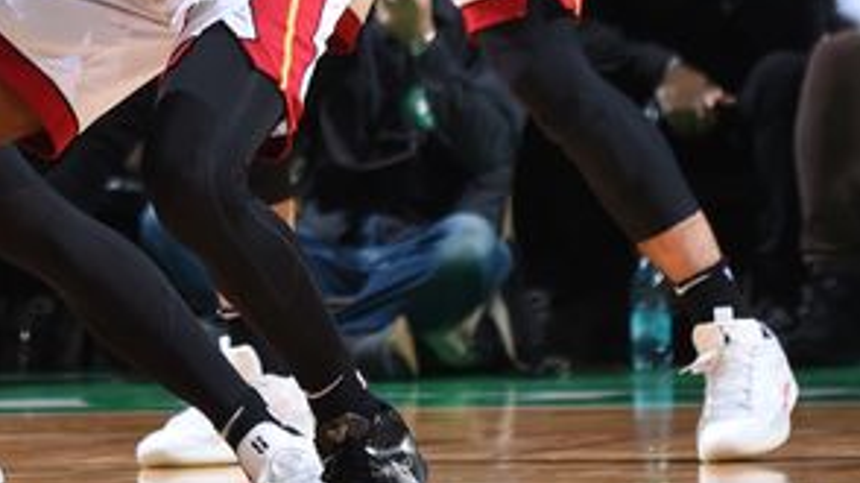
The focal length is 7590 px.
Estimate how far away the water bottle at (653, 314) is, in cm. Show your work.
Opposite edges: (647, 260), (647, 370)
Real size ≈ 25.1 cm
Apparent size = 370 - 260 = 110 px
Distance = focal length × real size / apparent size = 7590 × 25.1 / 110 = 1731.9 cm
